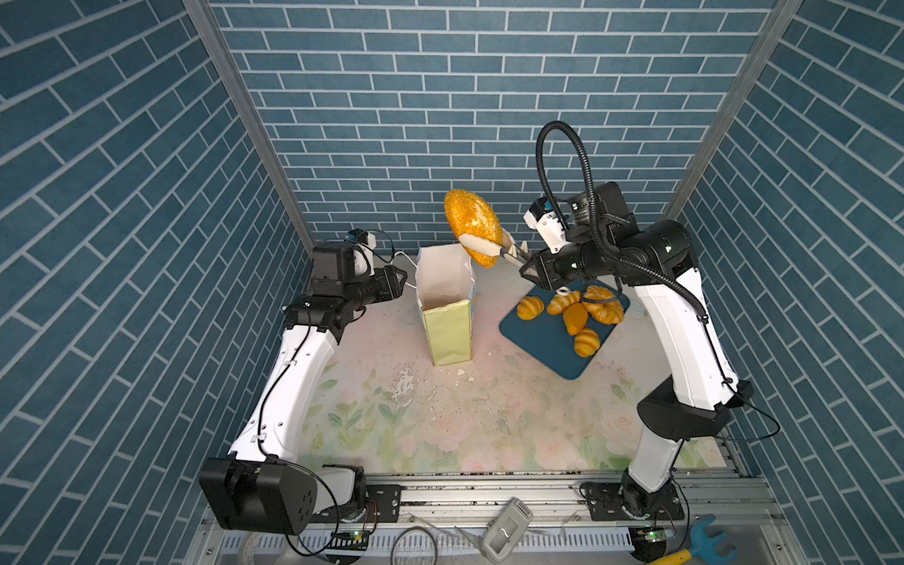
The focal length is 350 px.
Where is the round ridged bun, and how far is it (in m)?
(529, 308), 1.048 m
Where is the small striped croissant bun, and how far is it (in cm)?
(587, 341), 97.8 cm
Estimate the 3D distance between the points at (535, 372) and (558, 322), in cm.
17.6
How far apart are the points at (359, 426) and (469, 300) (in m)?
0.427
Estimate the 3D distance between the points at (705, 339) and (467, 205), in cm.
46.3
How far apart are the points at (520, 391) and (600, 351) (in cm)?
26.8
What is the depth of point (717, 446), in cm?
83.7
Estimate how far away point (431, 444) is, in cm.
83.8
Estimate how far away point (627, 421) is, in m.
0.874
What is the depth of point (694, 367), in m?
0.433
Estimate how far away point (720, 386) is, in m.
0.437
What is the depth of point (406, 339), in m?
1.034
